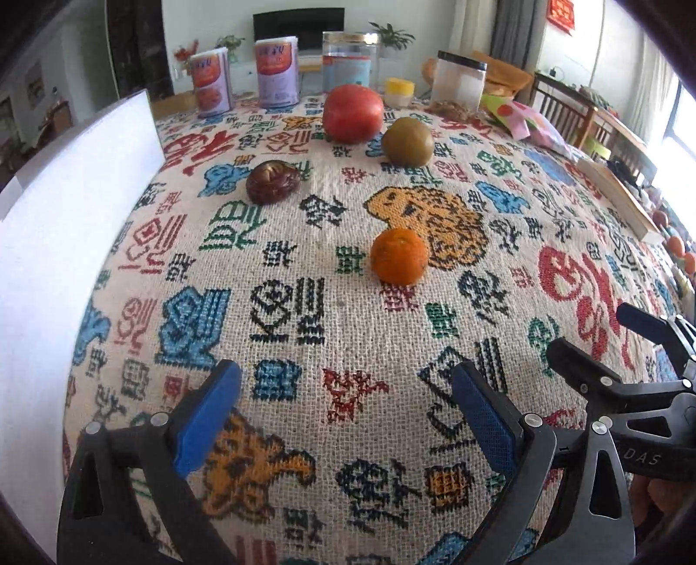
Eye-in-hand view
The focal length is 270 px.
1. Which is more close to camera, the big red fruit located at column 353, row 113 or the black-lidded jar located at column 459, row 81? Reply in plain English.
I'd say the big red fruit.
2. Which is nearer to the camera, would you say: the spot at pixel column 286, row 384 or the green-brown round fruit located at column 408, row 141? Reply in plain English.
Pretty sure it's the spot at pixel column 286, row 384.
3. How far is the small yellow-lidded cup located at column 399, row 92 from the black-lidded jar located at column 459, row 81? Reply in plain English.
About 103 millimeters.
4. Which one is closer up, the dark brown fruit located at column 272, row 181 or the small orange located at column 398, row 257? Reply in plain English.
The small orange.
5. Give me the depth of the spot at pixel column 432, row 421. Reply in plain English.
It's about 106 millimeters away.
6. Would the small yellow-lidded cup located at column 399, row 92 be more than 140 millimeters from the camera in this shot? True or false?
True
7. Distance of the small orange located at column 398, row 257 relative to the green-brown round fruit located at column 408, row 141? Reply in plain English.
I get 131 millimeters.
